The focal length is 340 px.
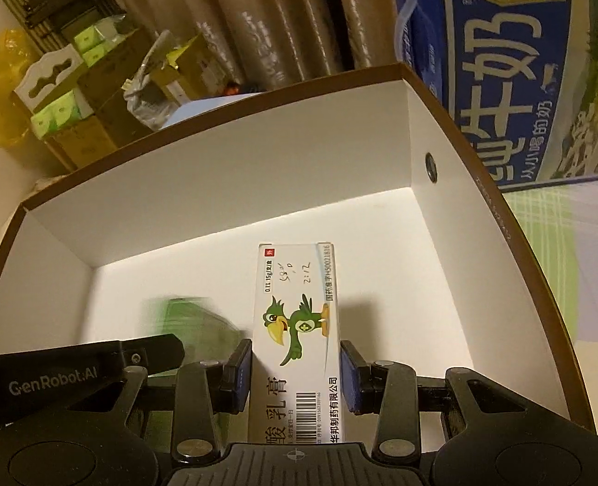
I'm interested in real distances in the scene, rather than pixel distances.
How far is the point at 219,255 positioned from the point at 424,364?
186 millimetres

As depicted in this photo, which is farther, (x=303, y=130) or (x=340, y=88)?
(x=303, y=130)

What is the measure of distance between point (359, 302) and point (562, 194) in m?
0.208

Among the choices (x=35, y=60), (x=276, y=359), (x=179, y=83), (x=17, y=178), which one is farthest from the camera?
(x=17, y=178)

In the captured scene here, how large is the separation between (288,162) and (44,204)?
8.66 inches

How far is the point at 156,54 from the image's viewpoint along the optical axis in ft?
2.802

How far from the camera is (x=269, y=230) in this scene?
29.2cm

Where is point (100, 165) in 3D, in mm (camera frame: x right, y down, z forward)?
(-151, -61, 230)

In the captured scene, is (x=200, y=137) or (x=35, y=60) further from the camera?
(x=35, y=60)

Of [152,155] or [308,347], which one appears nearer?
[308,347]

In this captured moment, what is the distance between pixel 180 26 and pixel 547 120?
62.44 inches

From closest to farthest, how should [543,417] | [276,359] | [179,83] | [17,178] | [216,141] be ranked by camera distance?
[543,417]
[276,359]
[216,141]
[179,83]
[17,178]

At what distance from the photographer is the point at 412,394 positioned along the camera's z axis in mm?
75

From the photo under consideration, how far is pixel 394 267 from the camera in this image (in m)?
0.243

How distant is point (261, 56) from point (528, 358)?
5.179ft

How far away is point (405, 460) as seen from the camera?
5.2 cm

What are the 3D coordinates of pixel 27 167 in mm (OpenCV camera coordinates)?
(-1228, -367, 1189)

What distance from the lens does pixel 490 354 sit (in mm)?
154

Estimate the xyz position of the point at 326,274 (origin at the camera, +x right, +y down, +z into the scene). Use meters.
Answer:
(0.012, 0.014, 0.149)

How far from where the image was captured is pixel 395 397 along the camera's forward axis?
0.074 m

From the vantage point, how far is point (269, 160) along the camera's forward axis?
0.812ft

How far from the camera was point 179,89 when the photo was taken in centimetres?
83.5
